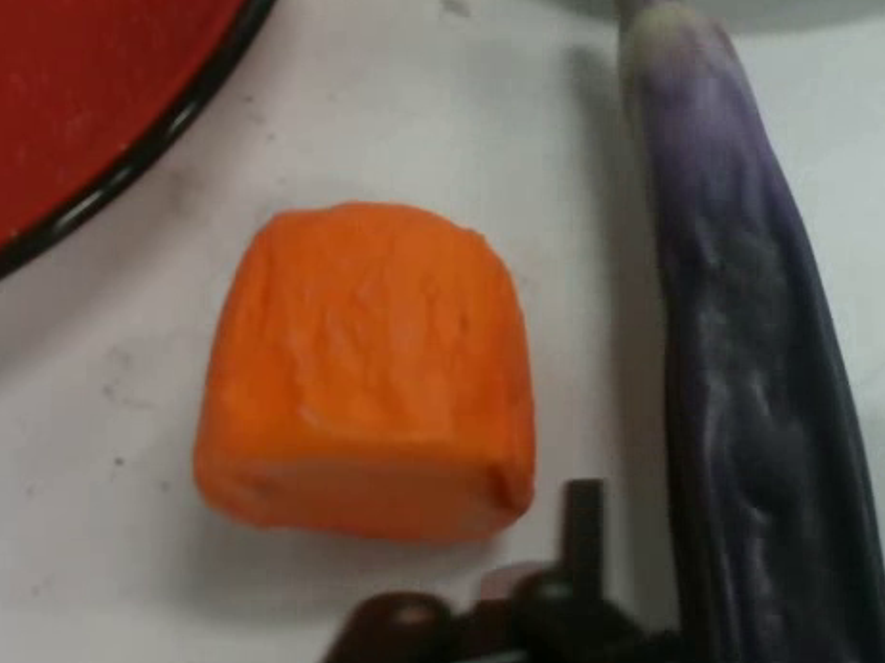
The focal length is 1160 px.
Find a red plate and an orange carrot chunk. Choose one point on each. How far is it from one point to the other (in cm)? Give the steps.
Red plate: pixel (106, 35), depth ≈ 26.2 cm
Orange carrot chunk: pixel (363, 374), depth ≈ 19.1 cm
Difference in the image plane ≈ 10.2 cm
Depth difference = 26.2 - 19.1 = 7.1 cm
Distance = √(difference in the image plane² + depth difference²) = √(10.2² + 7.1²) = 12.4 cm
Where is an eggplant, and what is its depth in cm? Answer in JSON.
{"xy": [742, 326], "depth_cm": 21.1}
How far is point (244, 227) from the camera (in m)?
0.250
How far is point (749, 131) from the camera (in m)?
0.227
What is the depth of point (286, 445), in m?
0.189
